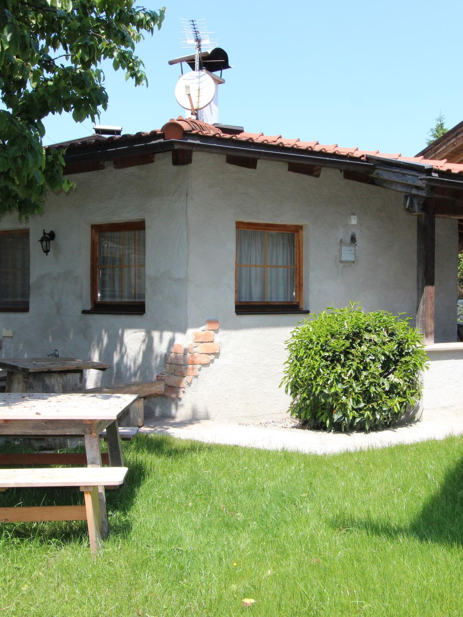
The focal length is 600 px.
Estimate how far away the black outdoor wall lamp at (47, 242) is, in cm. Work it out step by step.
Opposite edges: (53, 230), (44, 253)
Actual size: about 32.4 cm
Size in pixels = sqrt((53 - 44)^2 + (253 - 230)^2) = 25 px
Depth = focal length * actual size / size in pixels = 600 * 32.4 / 25 = 777.6 cm
